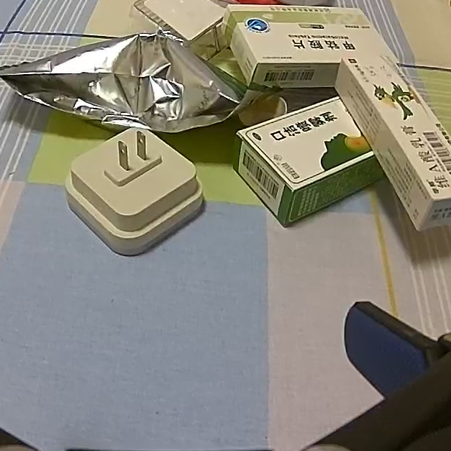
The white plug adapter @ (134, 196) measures 6.6 cm across.
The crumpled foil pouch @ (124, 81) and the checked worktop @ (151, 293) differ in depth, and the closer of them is the checked worktop.
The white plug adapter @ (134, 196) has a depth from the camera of 27.9 cm.
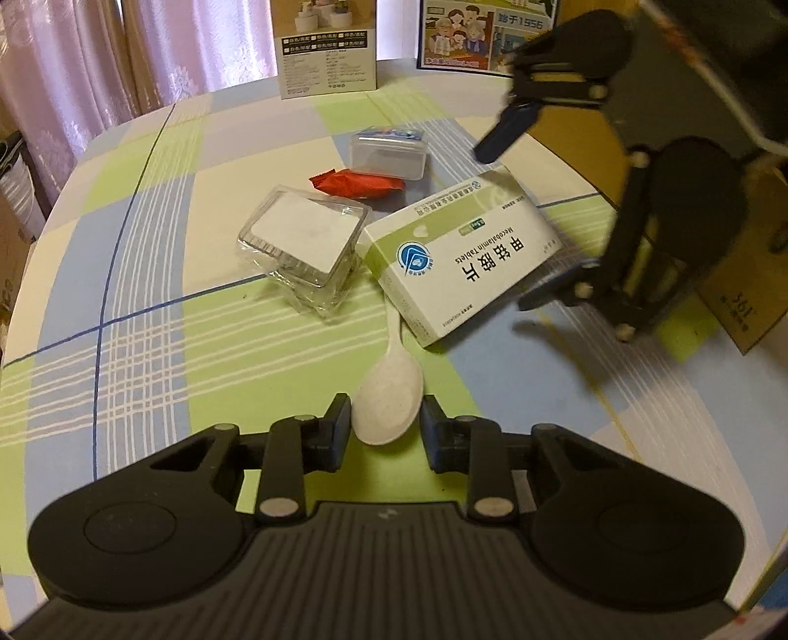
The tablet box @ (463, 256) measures 7.0 cm across.
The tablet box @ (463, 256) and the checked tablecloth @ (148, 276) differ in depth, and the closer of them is the tablet box.
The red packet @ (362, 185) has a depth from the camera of 25.1 cm.
